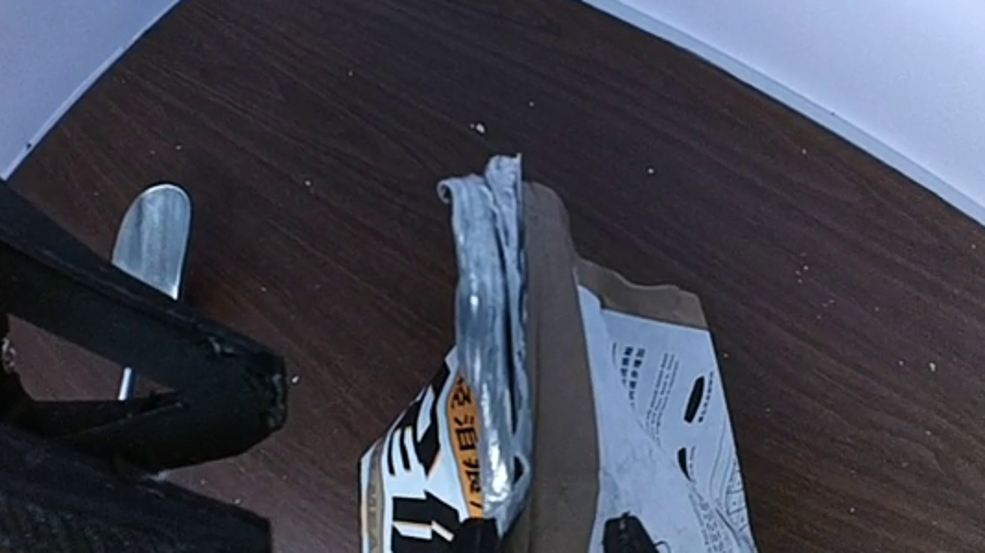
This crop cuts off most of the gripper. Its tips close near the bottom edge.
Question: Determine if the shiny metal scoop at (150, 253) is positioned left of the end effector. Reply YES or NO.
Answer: YES

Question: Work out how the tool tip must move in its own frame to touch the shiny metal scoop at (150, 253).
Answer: left: 27.0 cm, down: 8.9 cm, forward: 26.3 cm

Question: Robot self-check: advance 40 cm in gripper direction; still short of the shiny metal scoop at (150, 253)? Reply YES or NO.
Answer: NO

